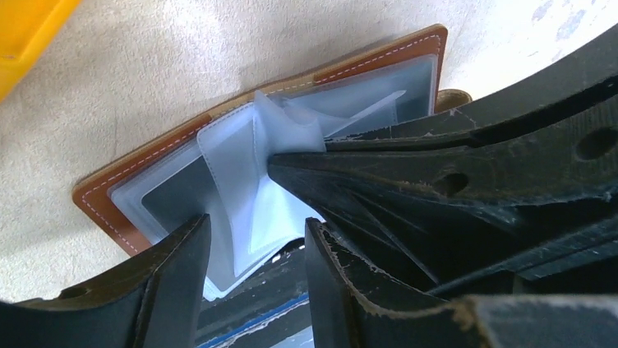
### If the two vertical halves of the frame changed places, would the part of the brown card holder at (422, 43) be found to the left of the centre line?
Yes

### To tow the brown card holder at (422, 43) toward the nearer side edge of the picture, do you pull it left?
No

